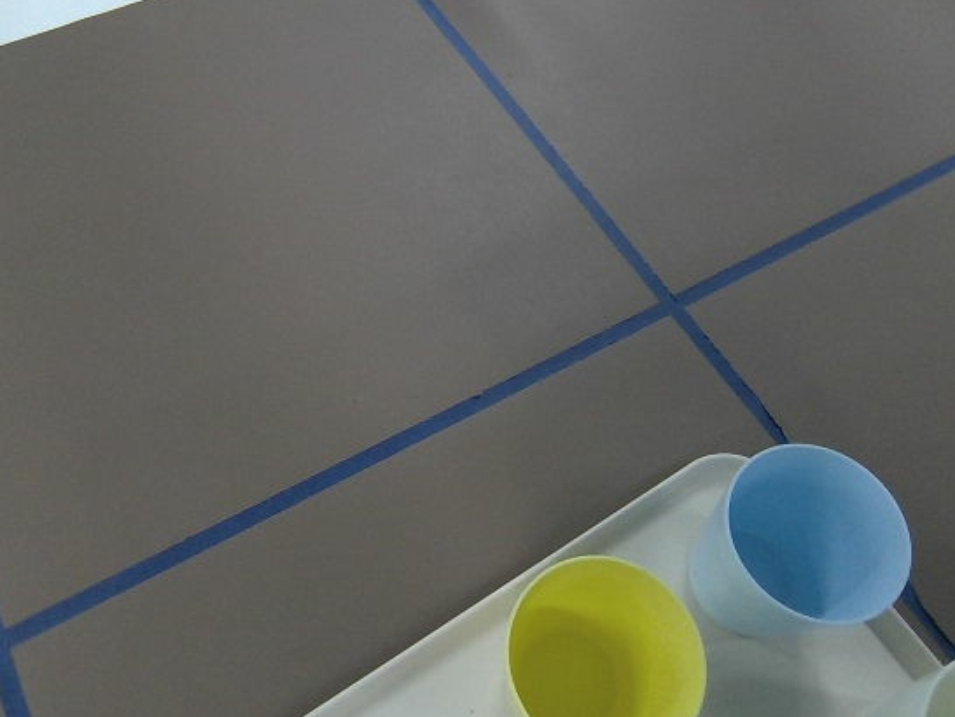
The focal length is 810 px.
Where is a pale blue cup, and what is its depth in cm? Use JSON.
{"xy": [805, 544], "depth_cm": 40.4}
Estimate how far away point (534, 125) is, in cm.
55.4
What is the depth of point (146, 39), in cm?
57.9
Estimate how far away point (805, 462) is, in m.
0.368
